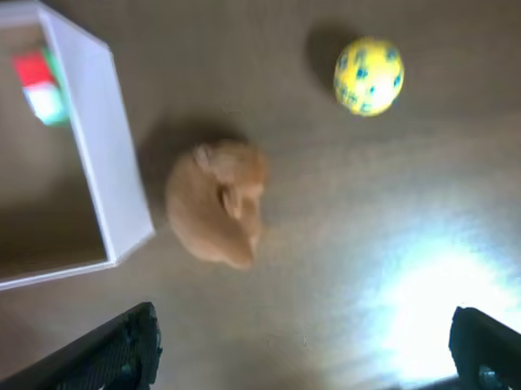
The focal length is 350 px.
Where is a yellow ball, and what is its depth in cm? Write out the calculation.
Location: (369, 74)
Endpoints: (361, 115), (376, 39)
Span in pixels = sqrt((376 - 361)^2 + (115 - 39)^2) = 77 px
Actual span ≈ 6.7 cm
Distance from the camera = focal length * actual span / span in pixels = 350 * 6.7 / 77 = 30.5 cm
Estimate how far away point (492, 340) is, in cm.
7.6
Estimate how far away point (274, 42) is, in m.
0.351
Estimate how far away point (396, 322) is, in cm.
41.6
